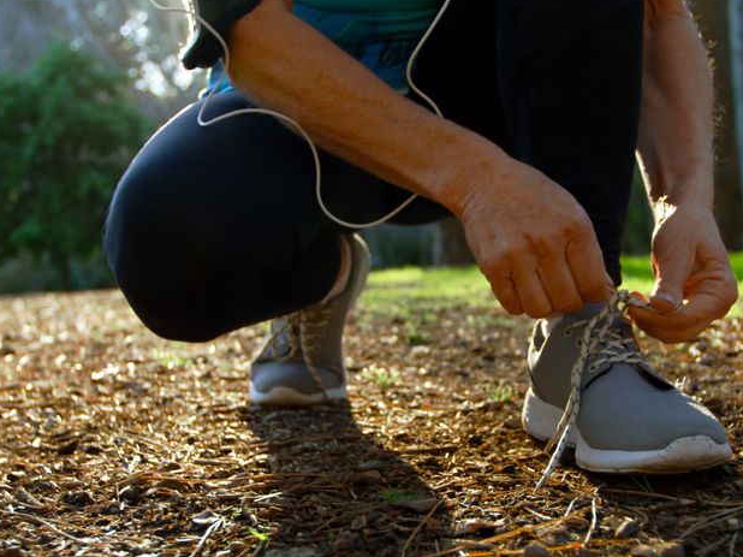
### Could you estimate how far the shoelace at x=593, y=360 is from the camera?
951mm

